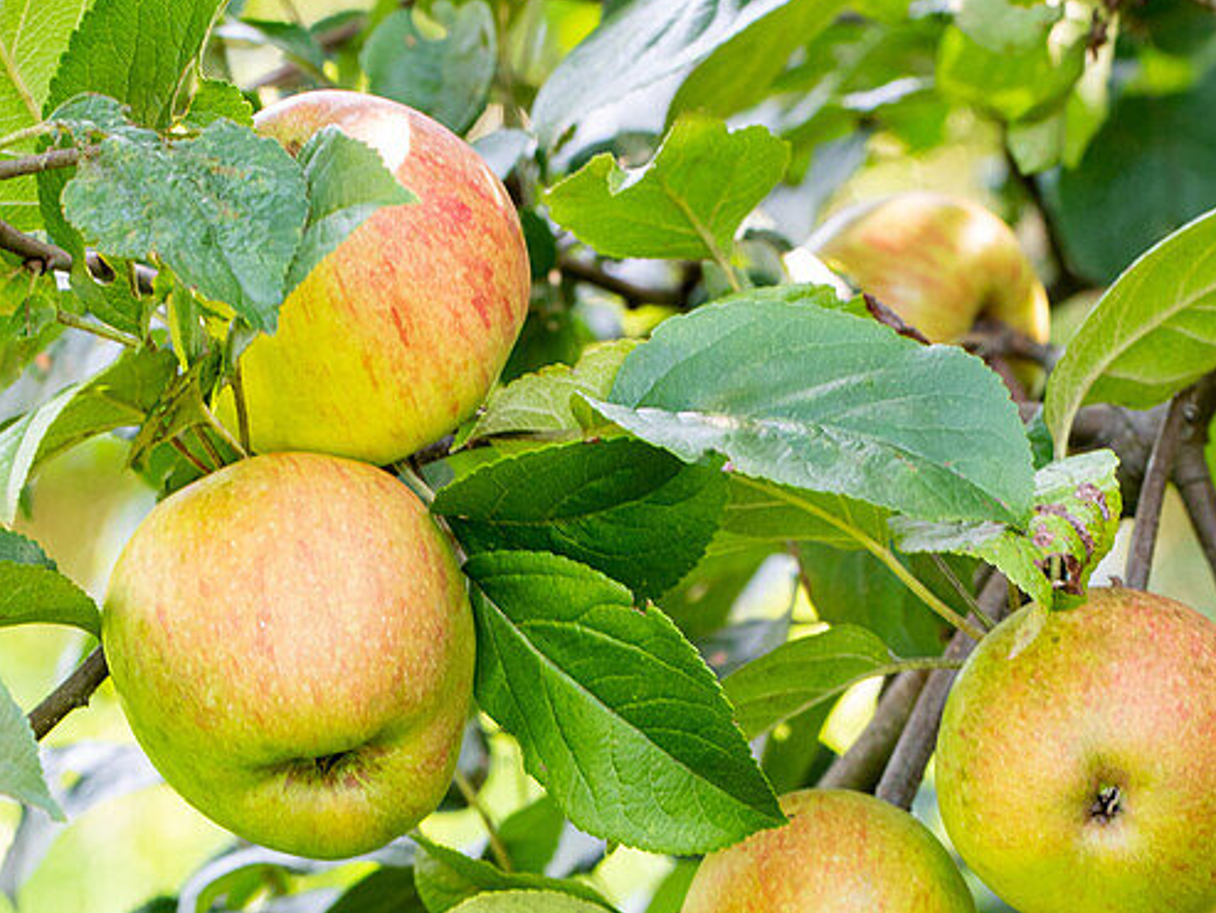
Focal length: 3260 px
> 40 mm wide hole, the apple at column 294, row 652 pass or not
No
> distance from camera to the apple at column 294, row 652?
It's 550 mm away.
